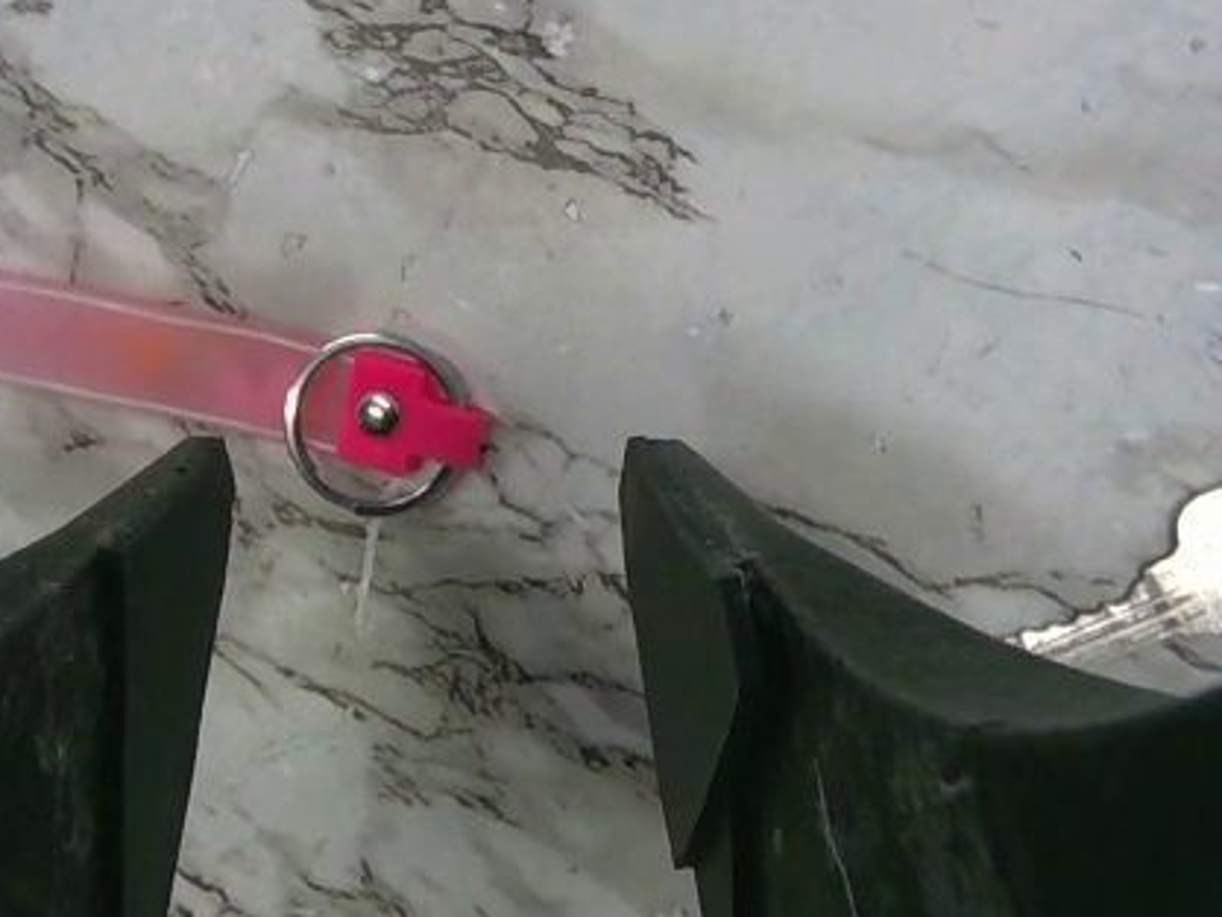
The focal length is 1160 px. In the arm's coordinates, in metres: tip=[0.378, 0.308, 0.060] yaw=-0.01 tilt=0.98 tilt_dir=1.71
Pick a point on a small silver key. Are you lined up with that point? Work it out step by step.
Small silver key: pixel (1197, 590)
Where the gripper would land if it went straight down: (481, 452)
Error right in the image ≈ 0.106 m
Error up in the image ≈ -0.020 m
Image right, in the arm's axes = (cos(yaw), sin(yaw)) = (cos(-0.01), sin(-0.01)) = (1.000, -0.010)
Image up, in the arm's axes = (-sin(yaw), cos(yaw)) = (0.010, 1.000)
Move = error right × image right + error up × image up = 0.106 × (1.000, -0.010) + (-0.020) × (0.010, 1.000) = (0.106, -0.021) m
New position = tip + move = (0.378, 0.308) + (0.106, -0.021) = (0.484, 0.287) m
Distance to move = √(0.106² + (-0.021)²) = 0.108 m
Lined up (within 0.02 m)? 0.108 ≥ 0.02, so no
